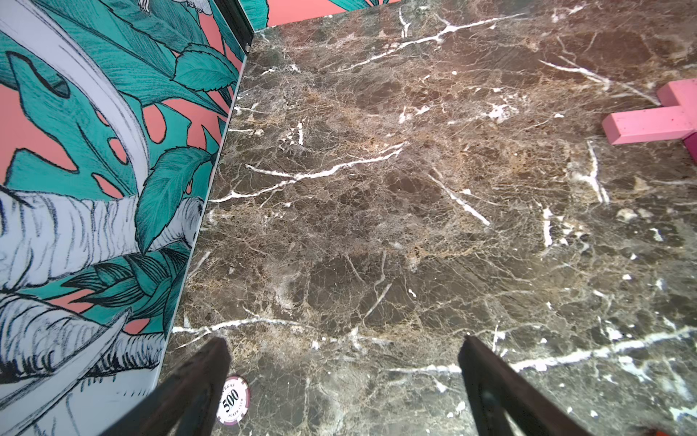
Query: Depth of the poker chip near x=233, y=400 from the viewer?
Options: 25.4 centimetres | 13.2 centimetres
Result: 25.4 centimetres
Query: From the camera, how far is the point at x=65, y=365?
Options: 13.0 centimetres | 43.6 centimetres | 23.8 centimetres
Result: 23.8 centimetres
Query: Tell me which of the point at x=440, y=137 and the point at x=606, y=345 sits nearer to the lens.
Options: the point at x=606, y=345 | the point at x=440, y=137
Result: the point at x=606, y=345
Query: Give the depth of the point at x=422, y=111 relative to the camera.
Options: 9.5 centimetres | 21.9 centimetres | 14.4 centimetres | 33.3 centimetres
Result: 33.3 centimetres
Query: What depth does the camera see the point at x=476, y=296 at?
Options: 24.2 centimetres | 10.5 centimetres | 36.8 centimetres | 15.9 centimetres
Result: 24.2 centimetres
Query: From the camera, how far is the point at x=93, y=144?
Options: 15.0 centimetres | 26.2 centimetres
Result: 26.2 centimetres
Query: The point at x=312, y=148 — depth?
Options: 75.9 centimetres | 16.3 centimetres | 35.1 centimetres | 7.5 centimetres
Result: 35.1 centimetres
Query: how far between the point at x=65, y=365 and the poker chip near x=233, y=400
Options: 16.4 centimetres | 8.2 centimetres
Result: 16.4 centimetres
